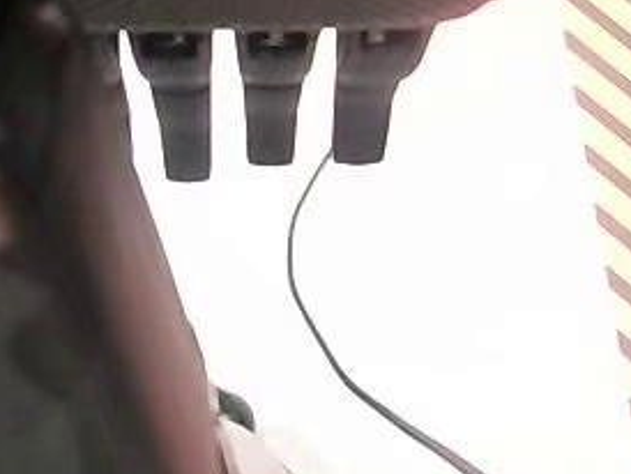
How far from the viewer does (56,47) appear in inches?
2.38

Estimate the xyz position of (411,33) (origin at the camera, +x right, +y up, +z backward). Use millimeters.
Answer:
(15, 33, -115)

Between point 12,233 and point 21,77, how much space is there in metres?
0.013

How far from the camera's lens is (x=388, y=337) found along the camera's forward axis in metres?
0.686

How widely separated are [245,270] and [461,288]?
213 millimetres

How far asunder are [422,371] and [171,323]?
0.625 m

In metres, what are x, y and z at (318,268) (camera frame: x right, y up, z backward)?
(0.003, -0.029, -0.687)

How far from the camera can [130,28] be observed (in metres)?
0.076

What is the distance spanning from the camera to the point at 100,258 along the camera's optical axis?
2.49 inches

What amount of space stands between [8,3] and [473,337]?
0.679 metres

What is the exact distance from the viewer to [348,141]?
6.13 inches

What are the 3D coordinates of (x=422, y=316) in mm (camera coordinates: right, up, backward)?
(102, -76, -698)

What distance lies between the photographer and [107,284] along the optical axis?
0.210 feet

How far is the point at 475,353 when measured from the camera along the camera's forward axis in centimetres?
69.8

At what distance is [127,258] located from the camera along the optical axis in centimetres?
6.8

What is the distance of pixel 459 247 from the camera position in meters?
0.720
